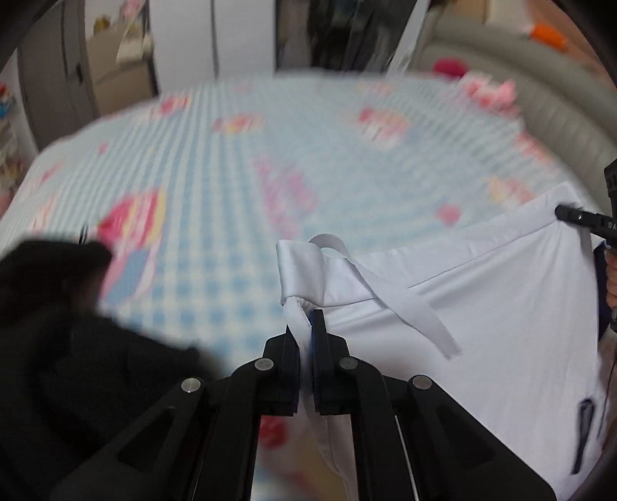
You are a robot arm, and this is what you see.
The estimated depth of point column 470, row 229 from the camera is 265 millimeters.
Seen from the camera, point column 483, row 204 lies at a depth of 305 millimeters.
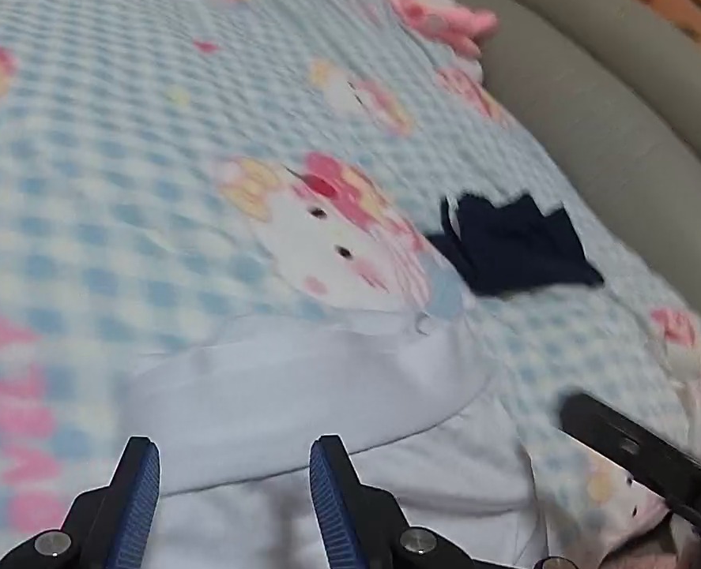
The estimated depth of point column 68, row 381 from the camera is 159 millimeters.
Seen from the camera, point column 329, row 288 lies at a depth of 309 millimeters.
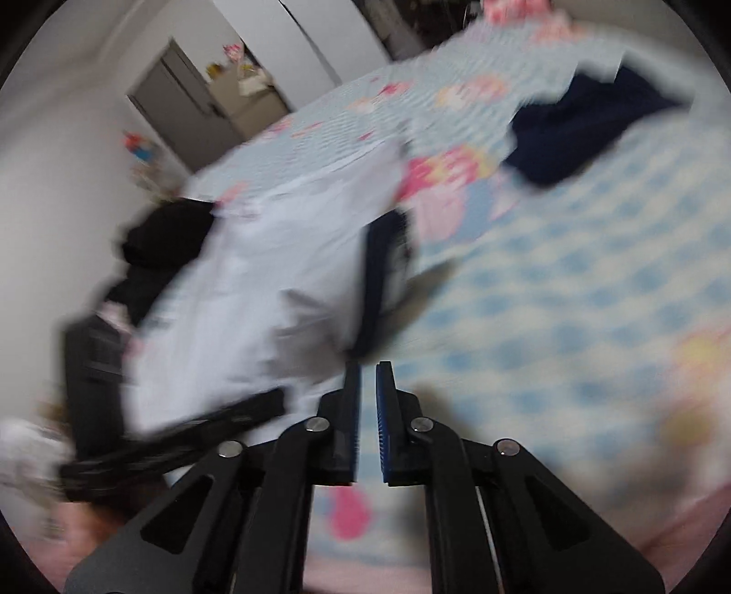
The estimated depth of point column 418, row 77 from the camera is 599 millimeters.
Seen from the camera, point column 193, row 368 lies at a depth of 246 millimeters.
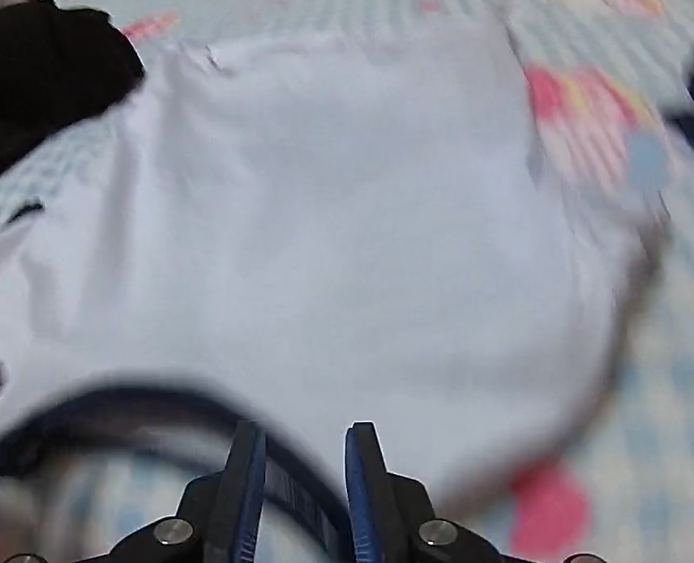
The estimated depth of point column 381, row 343 from the camera is 209 millimeters.
Seen from the camera, point column 267, row 375 lies at a depth of 207 millimeters.
